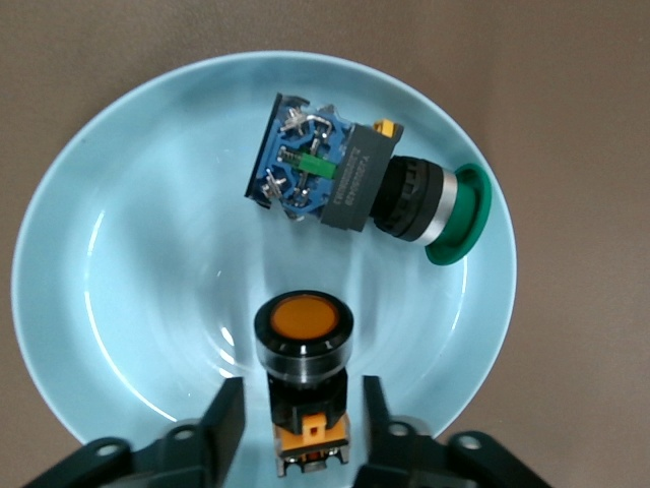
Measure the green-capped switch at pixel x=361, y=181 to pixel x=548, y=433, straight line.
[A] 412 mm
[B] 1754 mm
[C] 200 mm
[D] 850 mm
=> C
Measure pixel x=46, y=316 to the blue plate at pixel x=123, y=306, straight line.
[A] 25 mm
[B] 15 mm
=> A
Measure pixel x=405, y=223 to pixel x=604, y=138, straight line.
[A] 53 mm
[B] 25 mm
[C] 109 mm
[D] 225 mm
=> C
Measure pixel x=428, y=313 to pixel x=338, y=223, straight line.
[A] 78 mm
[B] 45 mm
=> A
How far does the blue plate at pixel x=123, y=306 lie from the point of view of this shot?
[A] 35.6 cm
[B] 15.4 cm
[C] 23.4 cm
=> B
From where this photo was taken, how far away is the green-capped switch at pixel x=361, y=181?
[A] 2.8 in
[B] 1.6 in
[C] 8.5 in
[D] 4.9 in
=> D
